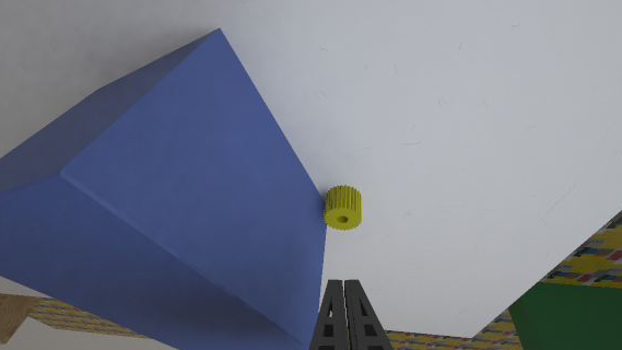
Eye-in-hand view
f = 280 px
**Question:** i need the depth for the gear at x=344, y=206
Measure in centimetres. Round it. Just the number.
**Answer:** 17

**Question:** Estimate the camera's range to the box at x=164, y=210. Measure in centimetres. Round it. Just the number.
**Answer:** 8

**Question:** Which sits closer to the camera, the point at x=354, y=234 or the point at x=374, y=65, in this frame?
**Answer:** point at x=374, y=65

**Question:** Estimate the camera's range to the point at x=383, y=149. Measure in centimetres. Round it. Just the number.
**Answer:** 16

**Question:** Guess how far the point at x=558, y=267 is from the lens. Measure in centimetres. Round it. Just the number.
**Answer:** 172

